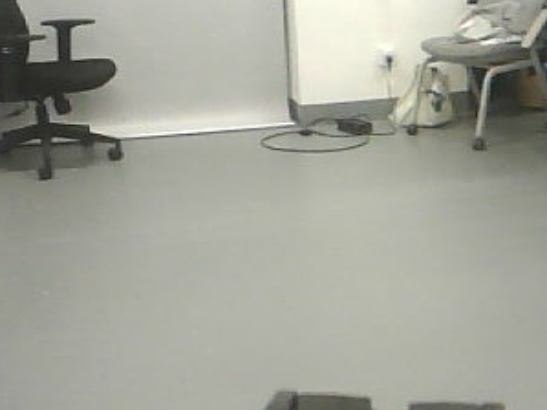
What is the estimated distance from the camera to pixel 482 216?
3.007 m

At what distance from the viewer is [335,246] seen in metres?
2.851

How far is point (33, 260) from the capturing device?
119.27 inches

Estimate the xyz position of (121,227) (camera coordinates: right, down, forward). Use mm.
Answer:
(-522, 82, 3232)

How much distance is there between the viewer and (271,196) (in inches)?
135.51

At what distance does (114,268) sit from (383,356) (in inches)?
41.63

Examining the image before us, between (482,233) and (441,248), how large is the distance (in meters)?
0.175

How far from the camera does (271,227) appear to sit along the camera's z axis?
3089mm

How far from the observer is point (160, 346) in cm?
230.4

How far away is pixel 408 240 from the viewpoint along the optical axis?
2.859 meters

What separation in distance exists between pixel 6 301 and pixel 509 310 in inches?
56.41

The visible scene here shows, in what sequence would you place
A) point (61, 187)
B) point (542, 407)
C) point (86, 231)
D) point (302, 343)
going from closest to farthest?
point (542, 407) → point (302, 343) → point (86, 231) → point (61, 187)

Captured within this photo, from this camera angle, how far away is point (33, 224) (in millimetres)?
3361

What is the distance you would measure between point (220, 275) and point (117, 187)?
1.107 metres

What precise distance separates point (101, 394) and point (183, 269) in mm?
720

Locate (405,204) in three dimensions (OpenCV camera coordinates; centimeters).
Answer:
(47.5, -0.3, 325.8)

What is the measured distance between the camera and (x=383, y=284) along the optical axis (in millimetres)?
2520

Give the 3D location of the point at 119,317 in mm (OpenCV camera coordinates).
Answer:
(-410, 305, 2497)

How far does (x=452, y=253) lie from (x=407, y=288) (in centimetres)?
28.2

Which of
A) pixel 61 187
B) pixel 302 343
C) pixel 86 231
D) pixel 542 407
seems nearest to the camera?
pixel 542 407

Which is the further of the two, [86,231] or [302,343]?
[86,231]

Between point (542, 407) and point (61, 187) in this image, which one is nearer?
point (542, 407)
